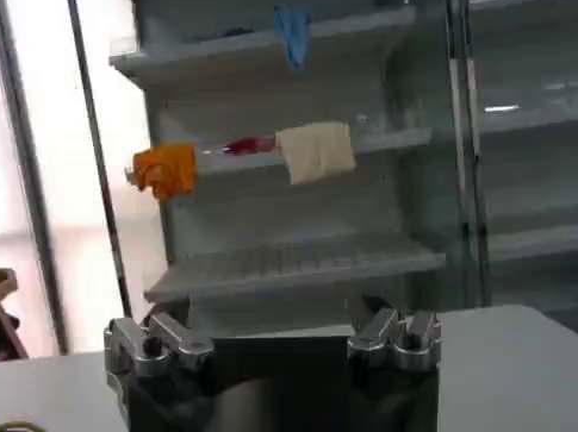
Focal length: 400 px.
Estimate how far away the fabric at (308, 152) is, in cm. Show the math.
Physical span ≈ 18.9 cm
Opposite edges: (285, 158), (350, 143)
Apparent span = √((350 - 285)² + (158 - 143)²) = 67 px
Distance = focal length × physical span / apparent span = 400 × 18.9 / 67 = 112.8 cm
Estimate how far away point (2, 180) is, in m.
1.865
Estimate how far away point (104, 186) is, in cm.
107.5
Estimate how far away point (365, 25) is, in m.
1.114
